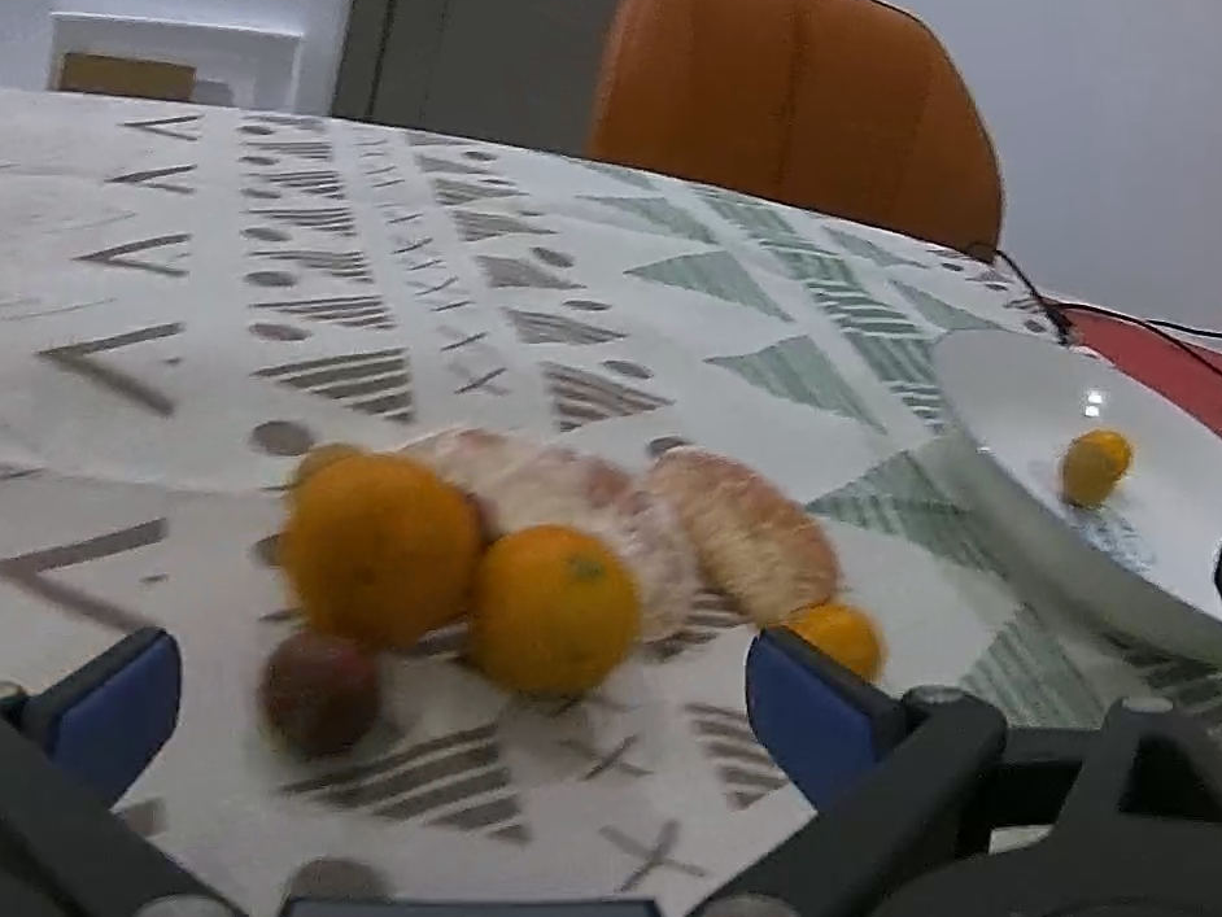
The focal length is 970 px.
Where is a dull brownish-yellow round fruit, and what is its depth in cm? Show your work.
Location: (380, 542)
Edges: (285, 530), (474, 570)
Apparent size = √((474 - 285)² + (570 - 530)²) = 193 px
Real size ≈ 4.2 cm
Depth = focal length × real size / apparent size = 970 × 4.2 / 193 = 21.1 cm
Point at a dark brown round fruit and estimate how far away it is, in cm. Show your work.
Location: (322, 694)
Edges: (277, 647), (364, 734)
Apparent size = √((364 - 277)² + (734 - 647)²) = 123 px
Real size ≈ 2.4 cm
Depth = focal length × real size / apparent size = 970 × 2.4 / 123 = 18.9 cm
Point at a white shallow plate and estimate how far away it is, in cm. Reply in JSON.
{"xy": [1165, 595], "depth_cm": 23.3}
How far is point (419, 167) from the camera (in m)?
0.504
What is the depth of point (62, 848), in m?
0.066
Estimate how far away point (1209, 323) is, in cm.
87.8
